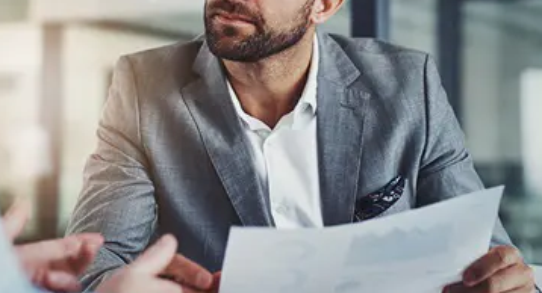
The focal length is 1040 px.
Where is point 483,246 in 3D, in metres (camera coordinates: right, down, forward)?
(0.29, 0.14, 1.43)

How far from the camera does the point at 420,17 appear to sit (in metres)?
5.27

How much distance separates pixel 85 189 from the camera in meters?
2.02

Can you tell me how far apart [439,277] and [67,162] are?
5.52m

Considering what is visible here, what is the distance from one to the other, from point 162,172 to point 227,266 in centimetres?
86

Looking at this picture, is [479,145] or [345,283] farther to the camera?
[479,145]

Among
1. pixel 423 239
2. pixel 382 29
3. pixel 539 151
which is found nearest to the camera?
pixel 423 239

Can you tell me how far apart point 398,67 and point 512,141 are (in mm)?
3071

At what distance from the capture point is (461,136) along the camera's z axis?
221cm

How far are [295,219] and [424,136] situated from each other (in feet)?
1.03

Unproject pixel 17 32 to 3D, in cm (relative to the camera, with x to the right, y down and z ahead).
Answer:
(-171, -77, 698)

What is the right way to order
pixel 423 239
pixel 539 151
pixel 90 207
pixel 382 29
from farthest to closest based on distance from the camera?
pixel 539 151, pixel 382 29, pixel 90 207, pixel 423 239

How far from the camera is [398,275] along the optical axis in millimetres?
1348

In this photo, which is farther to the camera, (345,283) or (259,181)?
(259,181)

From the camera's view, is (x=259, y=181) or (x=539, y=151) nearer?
(x=259, y=181)

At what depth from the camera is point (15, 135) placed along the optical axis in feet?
22.4

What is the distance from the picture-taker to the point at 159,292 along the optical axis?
103 cm

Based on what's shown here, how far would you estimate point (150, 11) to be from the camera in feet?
21.9

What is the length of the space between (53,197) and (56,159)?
0.83 ft

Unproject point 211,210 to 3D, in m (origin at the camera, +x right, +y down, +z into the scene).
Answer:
(-0.12, 0.13, 2.05)

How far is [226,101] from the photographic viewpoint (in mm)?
2144

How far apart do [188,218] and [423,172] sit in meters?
0.49

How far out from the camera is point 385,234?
1.25 metres
